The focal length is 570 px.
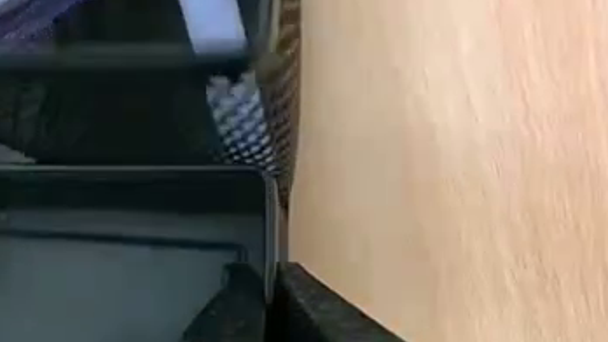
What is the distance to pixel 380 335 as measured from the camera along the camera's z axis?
0.249 feet

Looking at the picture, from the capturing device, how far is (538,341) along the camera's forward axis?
0.304m

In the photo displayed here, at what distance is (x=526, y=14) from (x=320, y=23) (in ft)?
0.337

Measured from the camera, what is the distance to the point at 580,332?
0.302 metres

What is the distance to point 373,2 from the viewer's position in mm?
317

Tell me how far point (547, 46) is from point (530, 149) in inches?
2.04

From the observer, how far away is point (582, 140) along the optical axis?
0.303 m

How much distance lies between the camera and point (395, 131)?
1.031ft

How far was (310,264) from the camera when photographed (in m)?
0.319

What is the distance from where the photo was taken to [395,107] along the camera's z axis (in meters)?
0.314

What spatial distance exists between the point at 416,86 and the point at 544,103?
2.42 inches

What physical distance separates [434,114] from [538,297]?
106 mm

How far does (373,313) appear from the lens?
12.39 inches

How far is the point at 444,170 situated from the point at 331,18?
102 millimetres

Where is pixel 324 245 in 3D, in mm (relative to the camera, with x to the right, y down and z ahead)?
(10, 41, 318)

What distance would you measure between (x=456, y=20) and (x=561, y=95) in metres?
0.063

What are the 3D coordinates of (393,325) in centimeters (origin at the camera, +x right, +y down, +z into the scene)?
(4.7, 8.3, 31.3)

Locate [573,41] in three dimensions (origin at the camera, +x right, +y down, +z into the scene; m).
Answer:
(0.130, -0.064, 0.304)
